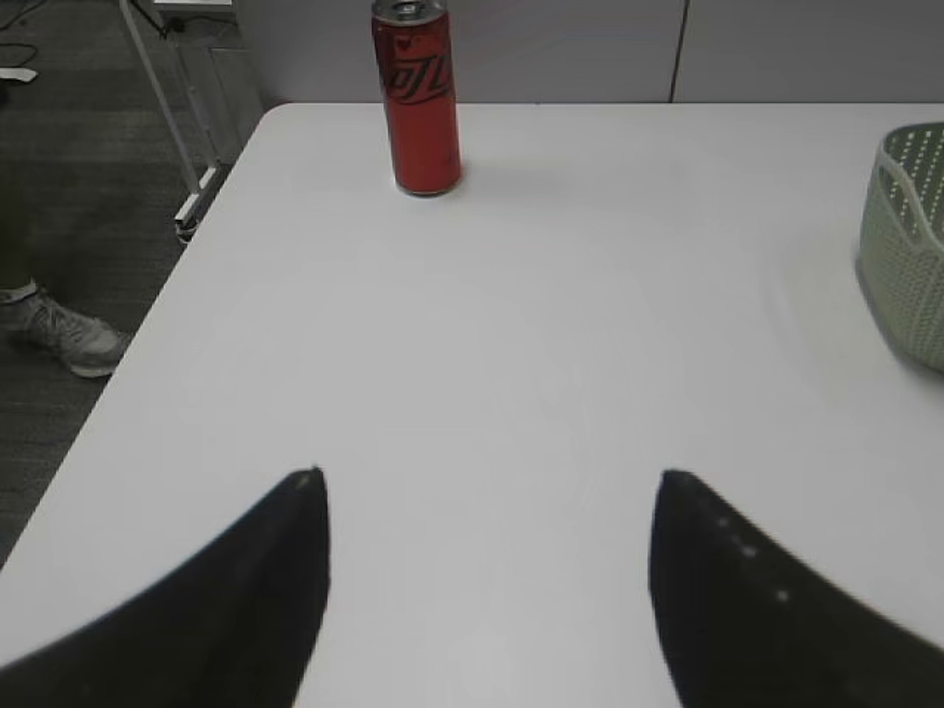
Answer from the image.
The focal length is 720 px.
What left/right and up/down correction puts the red drink can dead ahead of the jaws?
[A] left by 4.6 centimetres; down by 5.0 centimetres [B] right by 4.6 centimetres; up by 5.0 centimetres [C] right by 4.6 centimetres; down by 5.0 centimetres [D] left by 4.6 centimetres; up by 5.0 centimetres
D

How far does the arm still need to advance before the fingertips are even with the red drink can?
[A] 43.1 centimetres [B] 62.2 centimetres [C] 29.9 centimetres [D] 89.7 centimetres
A

